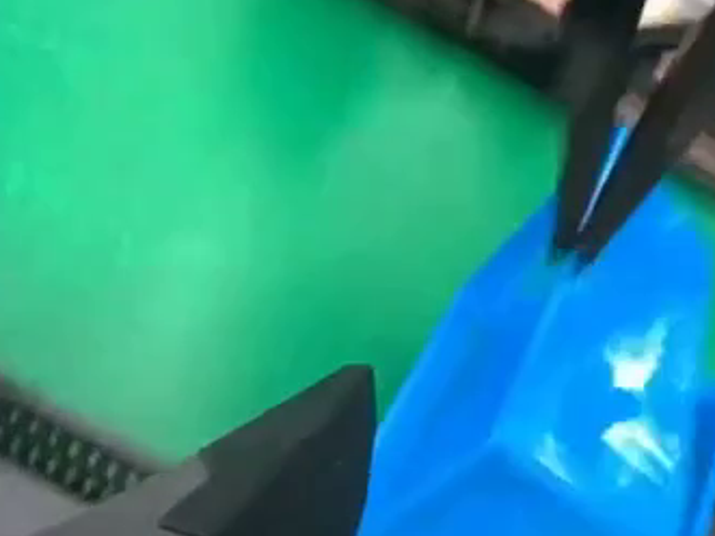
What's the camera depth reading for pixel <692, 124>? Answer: Approximately 14.6 centimetres.
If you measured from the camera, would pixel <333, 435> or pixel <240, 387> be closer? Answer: Pixel <333, 435>.
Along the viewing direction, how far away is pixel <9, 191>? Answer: Approximately 32.7 centimetres.
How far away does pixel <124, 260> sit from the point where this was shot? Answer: Approximately 32.6 centimetres.
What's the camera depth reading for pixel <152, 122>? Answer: Approximately 35.9 centimetres.
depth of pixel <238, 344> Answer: Approximately 32.0 centimetres.
